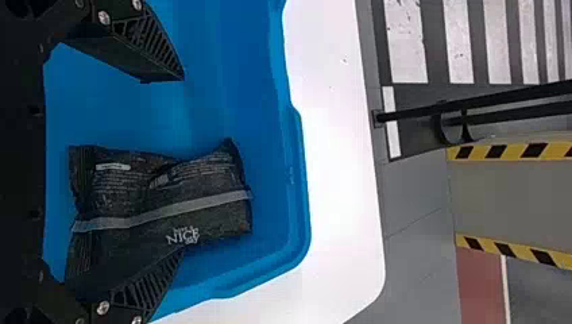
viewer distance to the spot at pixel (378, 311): 158.9 cm
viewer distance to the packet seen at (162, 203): 19.9 cm
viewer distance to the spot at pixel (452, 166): 203.8 cm
